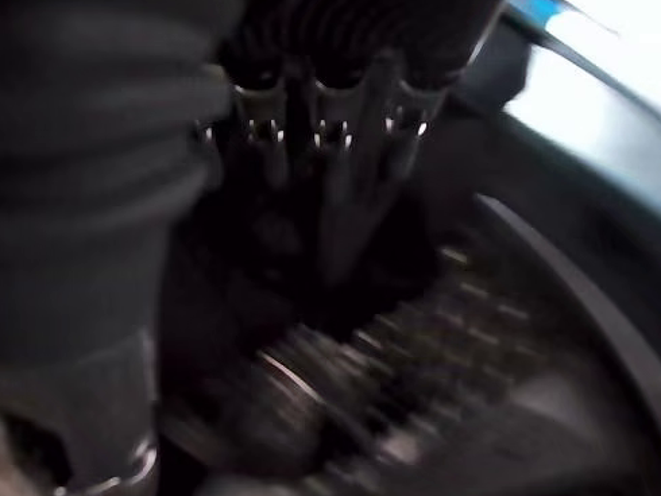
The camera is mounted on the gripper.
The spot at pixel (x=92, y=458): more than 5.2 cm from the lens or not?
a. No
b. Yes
b.

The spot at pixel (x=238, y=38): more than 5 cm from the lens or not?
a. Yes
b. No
a.

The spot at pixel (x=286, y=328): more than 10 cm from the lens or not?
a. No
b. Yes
b.

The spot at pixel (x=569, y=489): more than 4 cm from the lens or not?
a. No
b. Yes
b.

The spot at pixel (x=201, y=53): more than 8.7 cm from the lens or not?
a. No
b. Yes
a.

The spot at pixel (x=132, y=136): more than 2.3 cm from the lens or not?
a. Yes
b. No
a.

